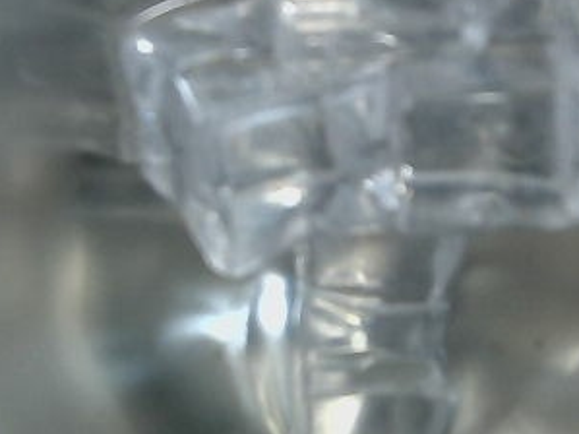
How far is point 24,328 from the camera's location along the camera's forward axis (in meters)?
0.22

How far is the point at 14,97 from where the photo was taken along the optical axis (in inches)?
8.54

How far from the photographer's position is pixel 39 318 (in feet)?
0.72

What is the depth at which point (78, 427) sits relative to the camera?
0.711 ft

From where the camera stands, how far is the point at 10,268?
0.714 feet

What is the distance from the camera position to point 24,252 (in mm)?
221
